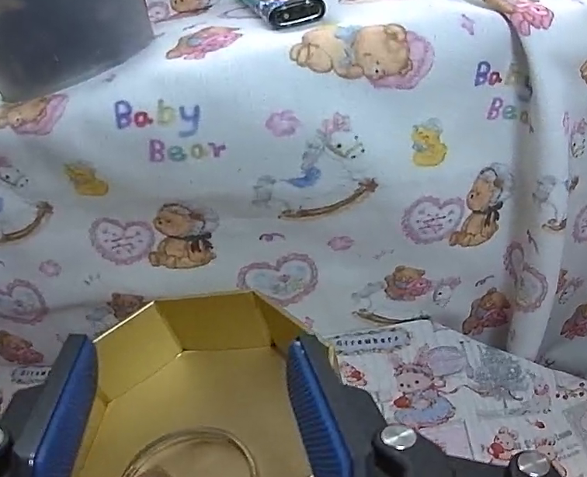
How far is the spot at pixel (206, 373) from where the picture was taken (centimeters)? The spot at pixel (206, 373) sits about 22.1 centimeters away.
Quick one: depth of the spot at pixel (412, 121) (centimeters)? The depth is 16.6 centimeters.
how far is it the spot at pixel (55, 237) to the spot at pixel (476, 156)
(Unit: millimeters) About 181 millimeters, straight-line.
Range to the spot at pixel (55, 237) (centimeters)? Roughly 18.9 centimeters from the viewpoint.
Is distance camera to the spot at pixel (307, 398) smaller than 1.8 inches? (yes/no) No
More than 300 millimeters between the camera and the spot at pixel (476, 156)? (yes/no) No
